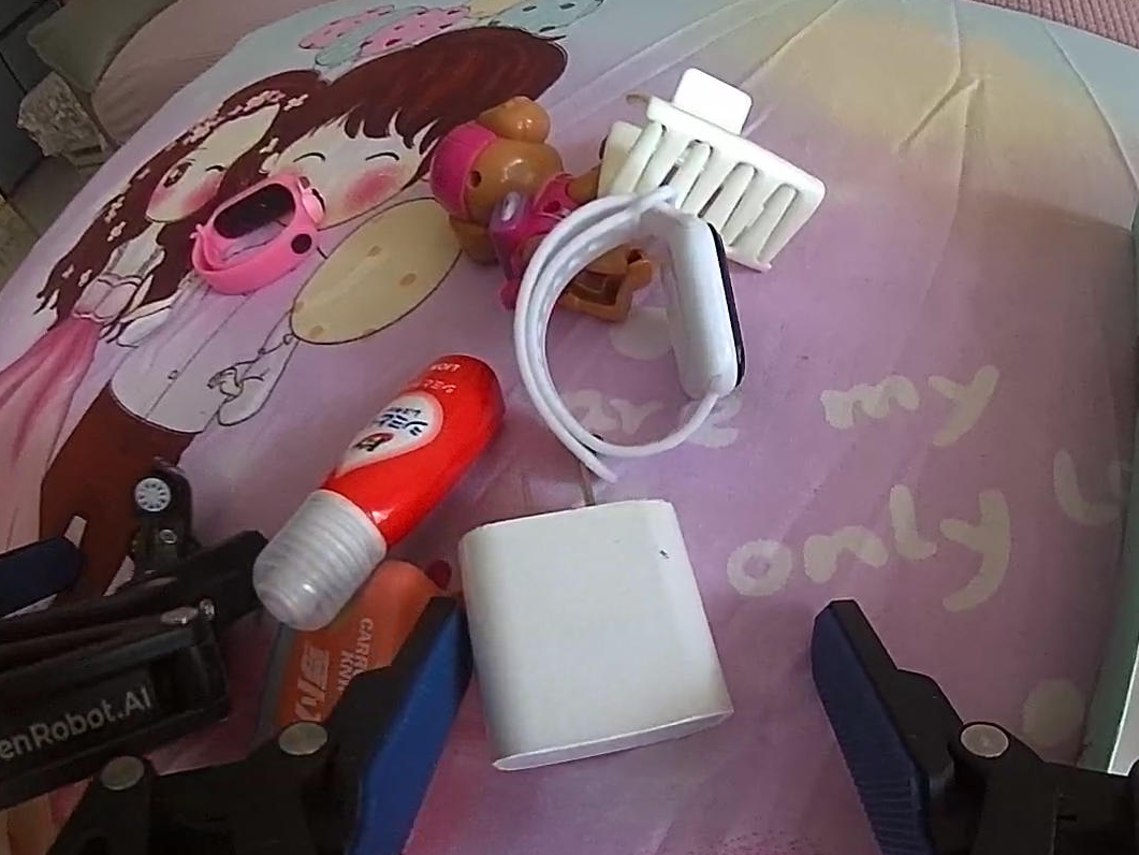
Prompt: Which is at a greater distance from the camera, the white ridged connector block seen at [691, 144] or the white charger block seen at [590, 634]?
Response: the white ridged connector block

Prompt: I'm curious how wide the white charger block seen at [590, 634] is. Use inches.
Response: 1.5 in

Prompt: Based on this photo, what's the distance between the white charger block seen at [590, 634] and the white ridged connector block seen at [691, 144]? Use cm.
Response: 10.8 cm

